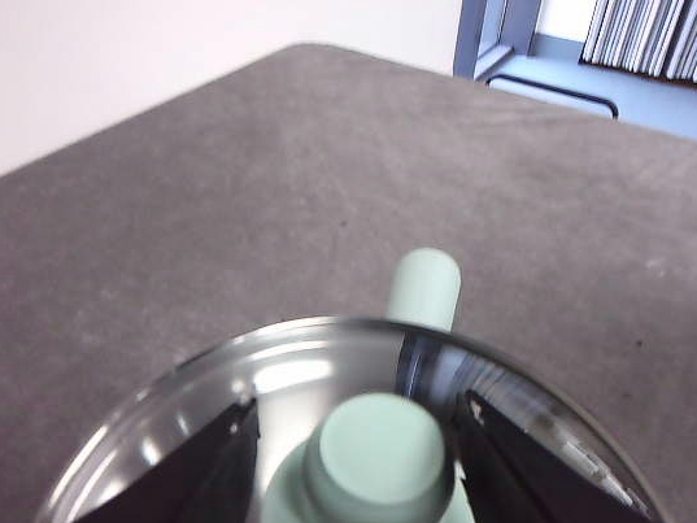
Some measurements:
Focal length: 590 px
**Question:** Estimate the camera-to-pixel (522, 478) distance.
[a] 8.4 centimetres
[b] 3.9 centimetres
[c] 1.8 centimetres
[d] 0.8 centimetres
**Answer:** [a] 8.4 centimetres

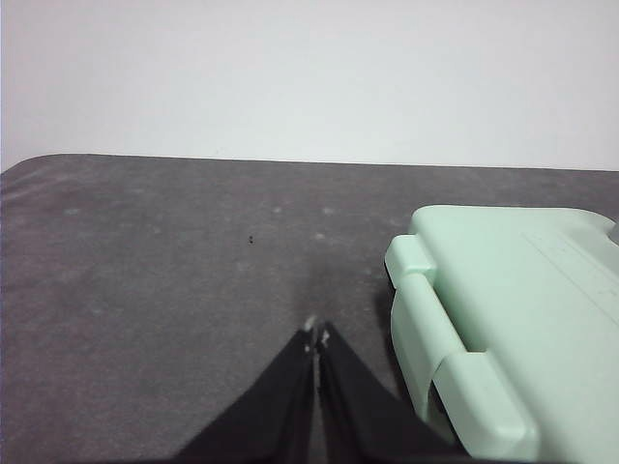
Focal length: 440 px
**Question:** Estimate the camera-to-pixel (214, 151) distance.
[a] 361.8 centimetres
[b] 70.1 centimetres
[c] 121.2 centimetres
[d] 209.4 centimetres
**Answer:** [b] 70.1 centimetres

